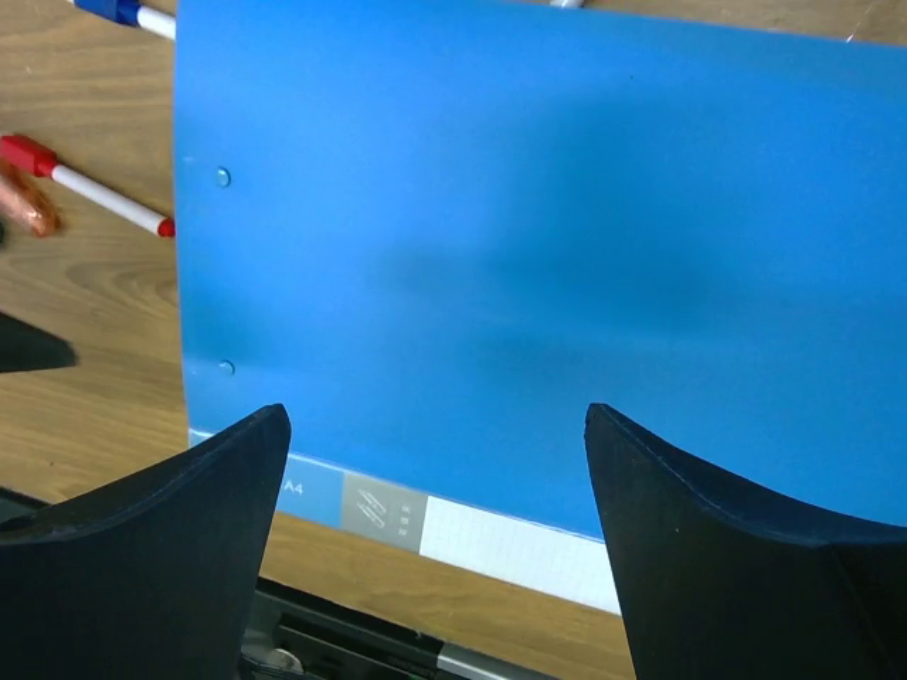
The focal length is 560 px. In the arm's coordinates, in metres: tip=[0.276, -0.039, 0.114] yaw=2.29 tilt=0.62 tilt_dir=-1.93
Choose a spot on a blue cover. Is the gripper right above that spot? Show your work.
Blue cover: at (499, 216)
Spot straight below the gripper: (504, 330)
Offset right in the picture ≈ -0.001 m
Offset up in the picture ≈ 0.044 m
Picture right, in the arm's axes = (cos(yaw), sin(yaw)) = (cos(2.29), sin(2.29)) = (-0.659, 0.752)
Picture up, in the arm's axes = (-sin(yaw), cos(yaw)) = (-0.752, -0.659)
Move = offset right × picture right + offset up × picture up = -0.001 × (-0.659, 0.752) + 0.044 × (-0.752, -0.659) = (-0.032, -0.030) m
New position = tip + move = (0.276, -0.039) + (-0.032, -0.030) = (0.244, -0.069) m
Distance to move = √((-0.032)² + (-0.030)²) = 0.044 m
Lined up (within 0.02 m)? 0.044 ≥ 0.02, so no
